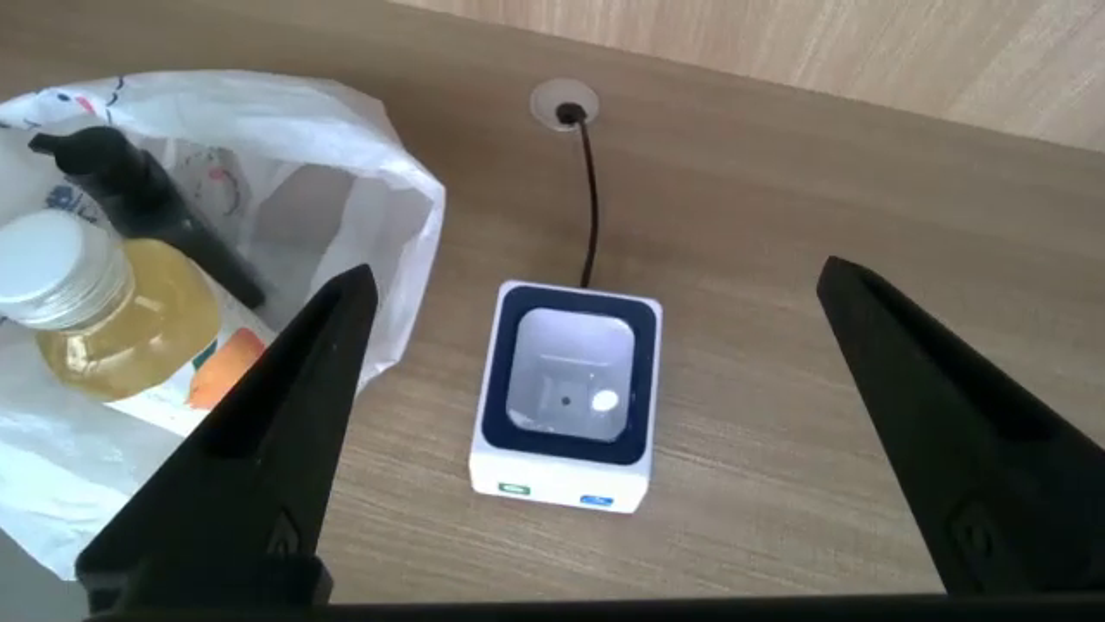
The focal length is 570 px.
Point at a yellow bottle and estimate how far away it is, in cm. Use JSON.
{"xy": [97, 303], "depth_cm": 19.2}
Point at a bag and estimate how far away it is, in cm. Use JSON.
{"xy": [346, 190], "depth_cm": 40.3}
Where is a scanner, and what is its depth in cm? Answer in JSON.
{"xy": [572, 401], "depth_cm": 29.1}
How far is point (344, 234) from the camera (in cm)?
38.7
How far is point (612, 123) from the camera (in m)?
0.47
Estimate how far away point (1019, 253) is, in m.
0.43
